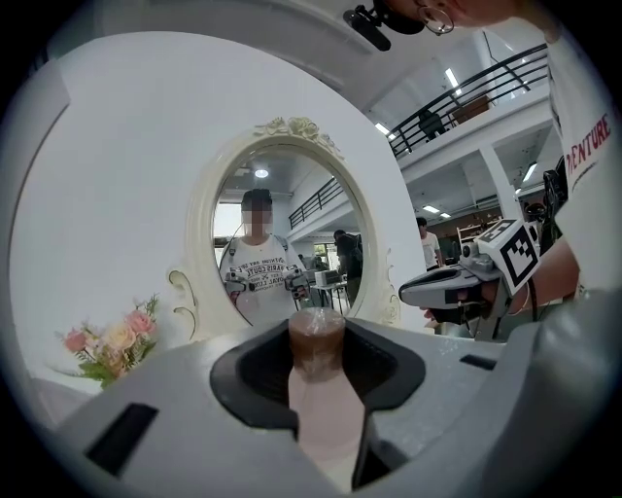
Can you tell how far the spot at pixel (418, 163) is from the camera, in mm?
about 2081 millimetres
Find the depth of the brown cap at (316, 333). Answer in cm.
about 8.5 centimetres
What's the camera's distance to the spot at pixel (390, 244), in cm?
about 53.2 centimetres
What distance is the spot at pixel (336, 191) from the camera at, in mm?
about 497 millimetres
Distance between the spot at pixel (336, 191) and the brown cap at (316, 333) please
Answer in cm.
about 49.2 centimetres
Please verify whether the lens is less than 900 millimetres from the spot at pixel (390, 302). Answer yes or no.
yes
